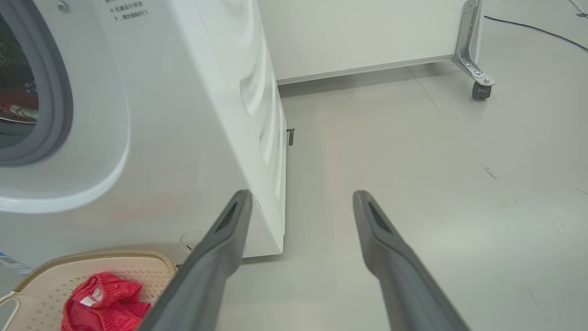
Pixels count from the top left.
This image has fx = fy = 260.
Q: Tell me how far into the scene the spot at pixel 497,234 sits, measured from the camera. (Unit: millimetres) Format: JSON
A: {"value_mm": 438}
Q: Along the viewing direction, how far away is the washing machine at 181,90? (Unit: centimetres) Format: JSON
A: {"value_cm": 23.0}
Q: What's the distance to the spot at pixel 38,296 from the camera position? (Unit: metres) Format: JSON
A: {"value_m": 0.369}
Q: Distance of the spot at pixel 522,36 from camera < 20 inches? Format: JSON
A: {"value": false}
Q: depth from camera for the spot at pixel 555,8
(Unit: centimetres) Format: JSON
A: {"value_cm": 113.3}
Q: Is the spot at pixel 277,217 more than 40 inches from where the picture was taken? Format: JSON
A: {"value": false}
